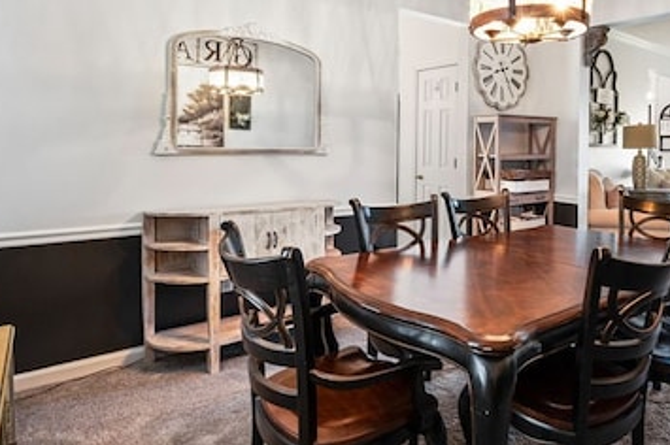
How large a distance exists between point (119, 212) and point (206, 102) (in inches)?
30.7

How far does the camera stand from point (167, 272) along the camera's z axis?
3164 millimetres

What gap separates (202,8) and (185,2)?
0.32 feet

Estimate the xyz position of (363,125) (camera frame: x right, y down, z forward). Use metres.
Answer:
(0.23, -0.74, 3.86)

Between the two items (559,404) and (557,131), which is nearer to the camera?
(559,404)

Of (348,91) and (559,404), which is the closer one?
(559,404)

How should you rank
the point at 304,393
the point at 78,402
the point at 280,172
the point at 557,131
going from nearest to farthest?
the point at 304,393 → the point at 78,402 → the point at 280,172 → the point at 557,131

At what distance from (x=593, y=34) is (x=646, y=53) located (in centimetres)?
286

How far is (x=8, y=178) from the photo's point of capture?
285 cm

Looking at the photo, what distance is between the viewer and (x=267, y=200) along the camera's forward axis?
3498 mm

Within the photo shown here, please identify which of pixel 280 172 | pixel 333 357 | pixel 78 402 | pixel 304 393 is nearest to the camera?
pixel 304 393

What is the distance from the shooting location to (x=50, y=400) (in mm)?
2901

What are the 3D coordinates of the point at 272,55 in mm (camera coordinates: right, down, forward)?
(-391, -1106, 3410)

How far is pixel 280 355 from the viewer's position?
1.58 m

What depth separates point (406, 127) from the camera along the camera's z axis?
5.45 metres

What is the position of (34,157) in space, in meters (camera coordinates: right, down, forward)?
(-1.47, -0.35, 2.88)

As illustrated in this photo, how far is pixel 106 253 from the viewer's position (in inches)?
123

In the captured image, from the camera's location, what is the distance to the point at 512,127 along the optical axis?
15.4ft

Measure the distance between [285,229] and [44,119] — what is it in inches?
52.6

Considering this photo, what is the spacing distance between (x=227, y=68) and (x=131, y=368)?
1.79m

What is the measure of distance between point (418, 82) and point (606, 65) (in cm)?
255

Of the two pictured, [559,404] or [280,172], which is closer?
[559,404]

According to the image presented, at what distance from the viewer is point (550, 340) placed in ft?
4.77
